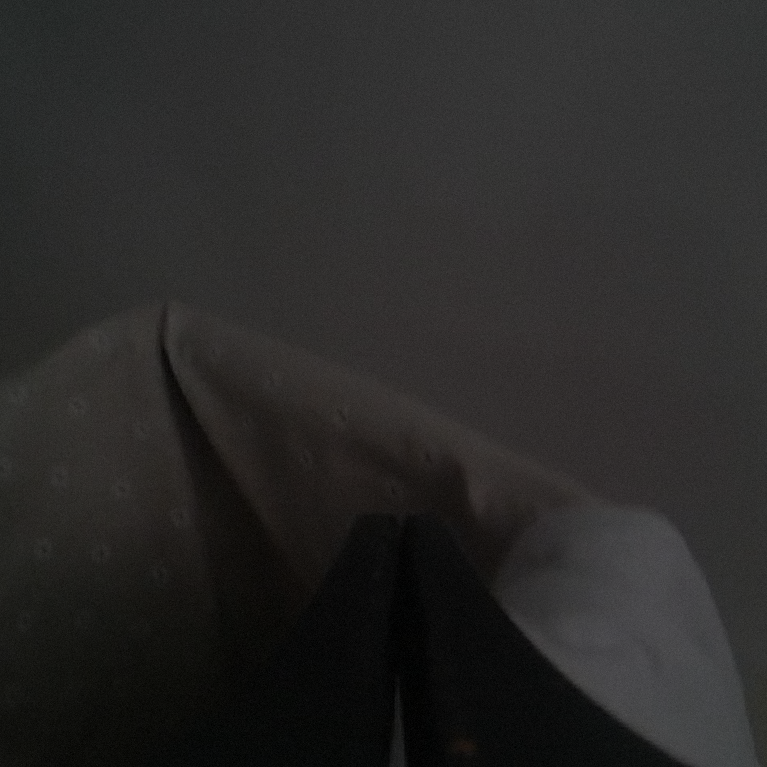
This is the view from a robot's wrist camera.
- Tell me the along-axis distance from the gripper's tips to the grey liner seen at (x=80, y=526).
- roughly 23.6 cm
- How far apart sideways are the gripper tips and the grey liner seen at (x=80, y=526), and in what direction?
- 15.4 cm to the left
